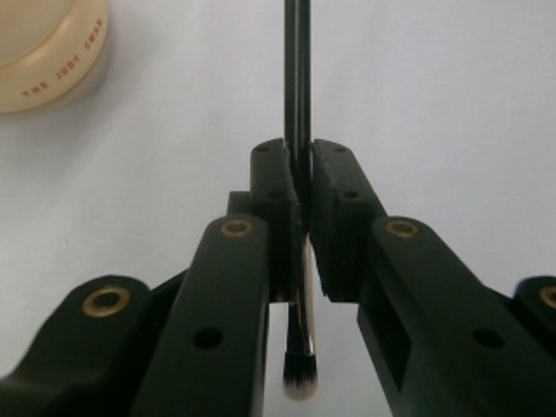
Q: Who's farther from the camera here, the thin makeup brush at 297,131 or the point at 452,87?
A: My answer is the point at 452,87.
